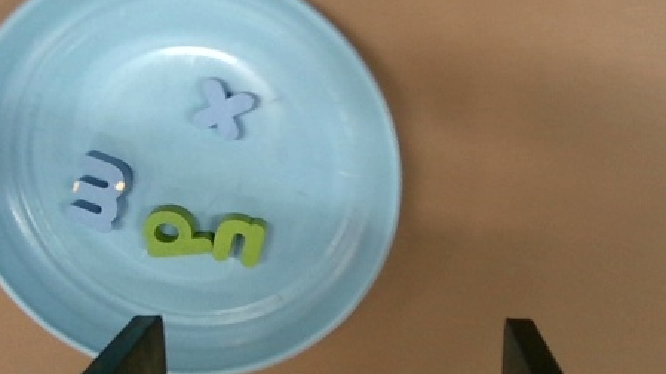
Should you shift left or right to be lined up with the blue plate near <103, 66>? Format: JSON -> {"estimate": "left"}
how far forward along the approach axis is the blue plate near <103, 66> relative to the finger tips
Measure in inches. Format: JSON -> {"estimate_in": 4.4}
